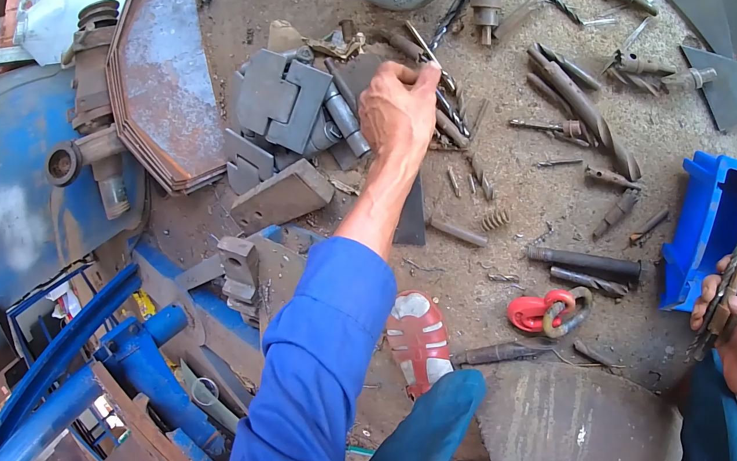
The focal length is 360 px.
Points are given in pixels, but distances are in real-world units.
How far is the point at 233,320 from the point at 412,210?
0.506 m

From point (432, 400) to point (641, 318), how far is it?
305 millimetres

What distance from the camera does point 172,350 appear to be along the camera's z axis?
44.85 inches

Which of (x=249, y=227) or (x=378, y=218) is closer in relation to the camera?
(x=378, y=218)

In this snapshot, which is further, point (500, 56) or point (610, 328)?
point (610, 328)

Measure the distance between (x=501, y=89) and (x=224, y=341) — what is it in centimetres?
75.5

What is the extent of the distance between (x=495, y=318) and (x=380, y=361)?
24.5 centimetres

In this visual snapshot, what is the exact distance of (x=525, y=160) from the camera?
0.383 meters

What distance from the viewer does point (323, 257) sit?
0.305m

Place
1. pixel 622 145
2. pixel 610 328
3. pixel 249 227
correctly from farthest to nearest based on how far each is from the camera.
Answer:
pixel 249 227, pixel 610 328, pixel 622 145

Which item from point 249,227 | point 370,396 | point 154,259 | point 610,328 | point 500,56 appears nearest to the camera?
point 500,56

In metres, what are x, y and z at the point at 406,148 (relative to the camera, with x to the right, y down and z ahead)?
(0.035, -0.079, 0.335)

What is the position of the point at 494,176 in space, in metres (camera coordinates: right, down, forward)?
(0.149, -0.068, 0.408)

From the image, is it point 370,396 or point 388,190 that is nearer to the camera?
point 388,190

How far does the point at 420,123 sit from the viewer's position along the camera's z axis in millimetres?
337

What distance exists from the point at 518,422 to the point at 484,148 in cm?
35.4

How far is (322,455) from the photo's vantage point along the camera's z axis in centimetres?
21.9

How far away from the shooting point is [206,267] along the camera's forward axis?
691 millimetres

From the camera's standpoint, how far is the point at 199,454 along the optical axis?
407 mm

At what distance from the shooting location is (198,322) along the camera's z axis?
0.776 m

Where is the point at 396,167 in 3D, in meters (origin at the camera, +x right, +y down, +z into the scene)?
(0.025, -0.059, 0.333)

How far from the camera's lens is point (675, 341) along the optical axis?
33.8cm

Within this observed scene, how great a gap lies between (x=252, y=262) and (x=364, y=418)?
445 mm
